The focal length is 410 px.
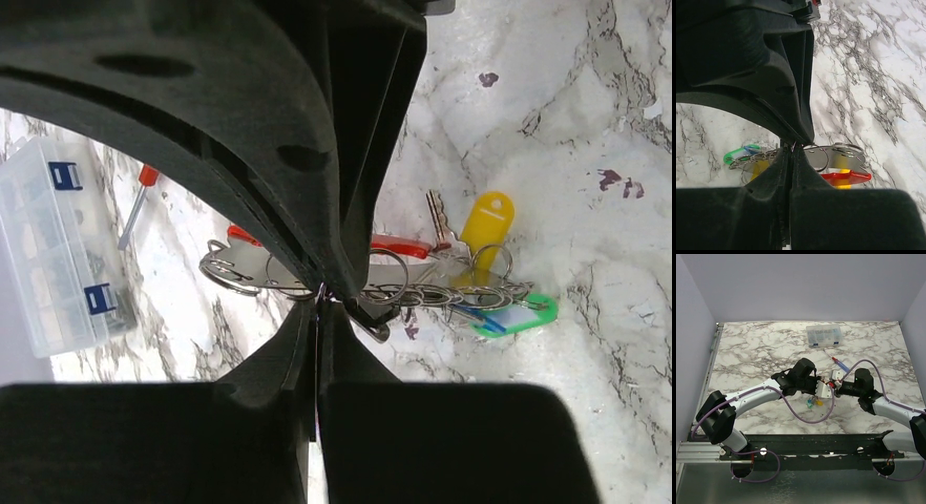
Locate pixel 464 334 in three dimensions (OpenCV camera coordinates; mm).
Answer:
(75, 46, 245)

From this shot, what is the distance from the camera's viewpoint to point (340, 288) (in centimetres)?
12.9

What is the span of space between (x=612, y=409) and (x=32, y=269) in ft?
1.676

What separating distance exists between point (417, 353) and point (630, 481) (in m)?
0.126

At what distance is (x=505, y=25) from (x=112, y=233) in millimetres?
385

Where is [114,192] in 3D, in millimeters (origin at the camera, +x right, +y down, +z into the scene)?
(-220, -63, 399)

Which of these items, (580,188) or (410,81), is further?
(580,188)

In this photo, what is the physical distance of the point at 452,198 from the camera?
23.7 cm

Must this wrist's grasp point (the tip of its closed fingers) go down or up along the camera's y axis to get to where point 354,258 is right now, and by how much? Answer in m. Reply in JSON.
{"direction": "up", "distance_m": 0.019}

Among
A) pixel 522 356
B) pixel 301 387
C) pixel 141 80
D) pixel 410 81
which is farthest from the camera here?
pixel 522 356

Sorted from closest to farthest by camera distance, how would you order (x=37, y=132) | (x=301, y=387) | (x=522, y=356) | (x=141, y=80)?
(x=141, y=80)
(x=301, y=387)
(x=522, y=356)
(x=37, y=132)

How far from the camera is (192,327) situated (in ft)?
1.211

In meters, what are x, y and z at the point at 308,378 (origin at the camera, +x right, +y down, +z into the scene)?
(-0.006, 0.024, 0.080)

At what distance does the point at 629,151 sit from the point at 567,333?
0.095 meters

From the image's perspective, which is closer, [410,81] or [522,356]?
[410,81]

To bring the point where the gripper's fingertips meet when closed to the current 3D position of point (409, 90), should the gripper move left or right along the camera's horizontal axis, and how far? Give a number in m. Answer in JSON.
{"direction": "right", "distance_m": 0.026}

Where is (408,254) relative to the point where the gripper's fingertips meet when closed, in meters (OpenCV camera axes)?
(0.048, -0.021, 0.094)

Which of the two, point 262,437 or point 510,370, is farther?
point 510,370

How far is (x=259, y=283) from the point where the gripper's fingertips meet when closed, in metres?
0.032

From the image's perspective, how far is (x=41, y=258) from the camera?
408 mm

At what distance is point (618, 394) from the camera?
0.688 feet

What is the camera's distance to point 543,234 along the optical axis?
8.50 inches

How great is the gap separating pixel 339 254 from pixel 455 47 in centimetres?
17.3

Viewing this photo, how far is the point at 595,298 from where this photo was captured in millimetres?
208

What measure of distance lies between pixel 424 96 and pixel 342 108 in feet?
0.519

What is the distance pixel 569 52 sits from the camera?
0.198 m

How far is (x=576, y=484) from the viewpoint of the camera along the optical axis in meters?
0.030
